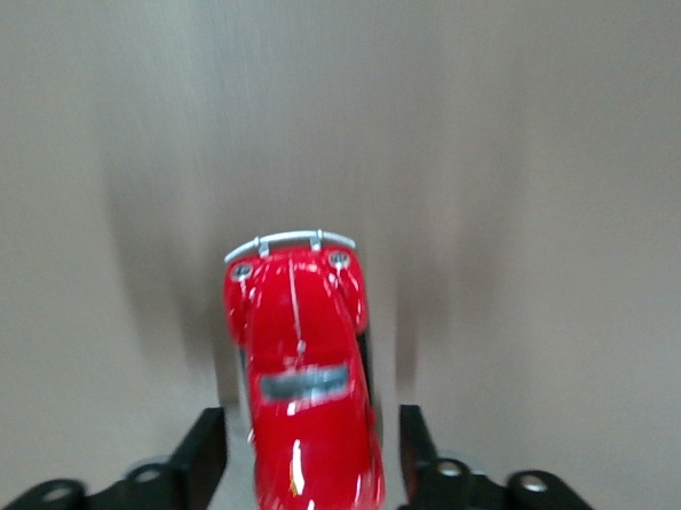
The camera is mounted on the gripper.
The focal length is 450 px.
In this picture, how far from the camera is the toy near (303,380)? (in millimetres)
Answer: Approximately 126 mm.
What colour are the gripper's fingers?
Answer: The gripper's fingers are black.
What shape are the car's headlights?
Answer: The car's headlights are round.
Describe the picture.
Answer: A shiny red toy car with a silver bumper sits between two black gripper fingers, above a plain greyish surface.
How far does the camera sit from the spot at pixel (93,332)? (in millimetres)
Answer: Roughly 158 mm from the viewpoint.
